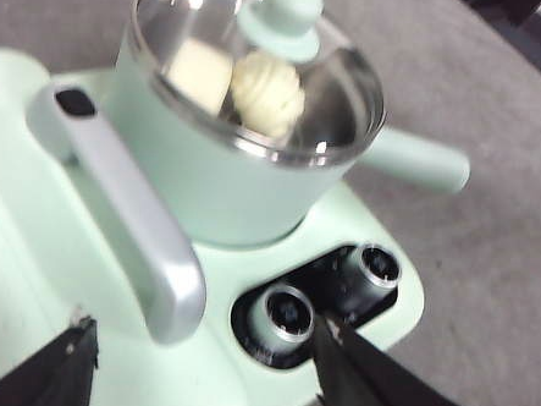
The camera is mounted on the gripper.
how far do I still have to push forward to be even with the green knob
Tell me briefly.
Answer:
The green knob is 0.201 meters ahead.
how far do I still have to push forward to be even with the small steamer
Tell me briefly.
Answer:
The small steamer is 0.153 meters ahead.
how far do I still have to push forward to be even with the swirl bun
Tell me briefly.
Answer:
The swirl bun is 0.221 meters ahead.
The swirl bun - up or down from the tool axis in the wrist image? Tell me briefly.
Answer:
The gripper should go up.
In the hand cam, gripper up or down to aim squarely at the green knob? Tell me briefly.
Answer:
Up, in the image.
